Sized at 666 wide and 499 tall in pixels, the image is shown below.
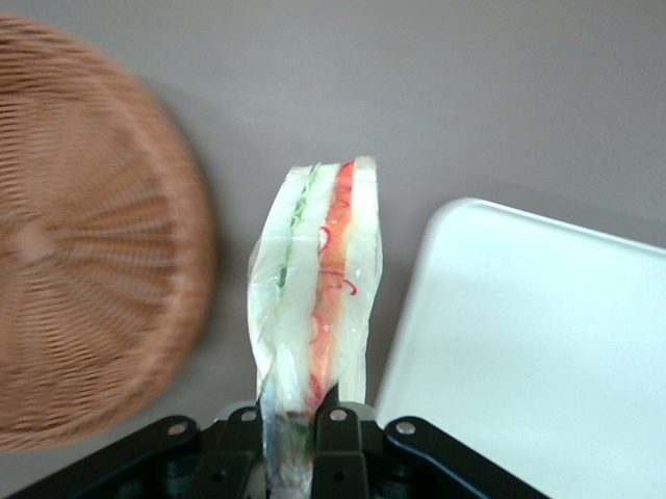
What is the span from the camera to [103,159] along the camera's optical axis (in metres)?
0.296

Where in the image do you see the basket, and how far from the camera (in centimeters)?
(84, 270), 30.6 centimeters

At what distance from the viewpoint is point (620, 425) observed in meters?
0.340

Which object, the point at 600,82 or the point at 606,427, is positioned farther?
the point at 606,427

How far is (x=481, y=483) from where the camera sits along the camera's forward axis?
8.8 centimetres

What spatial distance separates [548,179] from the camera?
314 millimetres

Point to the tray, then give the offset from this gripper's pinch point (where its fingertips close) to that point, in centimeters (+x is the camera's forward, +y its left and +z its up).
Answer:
[541,353], offset (16.9, -18.2, -3.0)

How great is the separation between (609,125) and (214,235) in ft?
1.041

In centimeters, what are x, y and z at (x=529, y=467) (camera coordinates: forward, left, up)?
(34.6, -16.7, -18.4)

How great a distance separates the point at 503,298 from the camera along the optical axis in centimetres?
32.6

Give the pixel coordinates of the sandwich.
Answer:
(317, 291)

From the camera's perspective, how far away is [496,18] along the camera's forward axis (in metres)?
0.298

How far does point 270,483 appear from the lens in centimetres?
12.1

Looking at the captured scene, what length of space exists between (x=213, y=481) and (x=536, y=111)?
0.326 m

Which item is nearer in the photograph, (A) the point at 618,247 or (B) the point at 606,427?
(A) the point at 618,247

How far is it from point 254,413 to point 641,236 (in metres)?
0.342

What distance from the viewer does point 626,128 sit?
12.17 inches

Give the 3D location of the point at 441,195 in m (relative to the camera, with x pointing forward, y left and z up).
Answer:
(0.315, -0.083, 0.046)

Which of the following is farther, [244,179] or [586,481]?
[586,481]

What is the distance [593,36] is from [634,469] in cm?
35.6
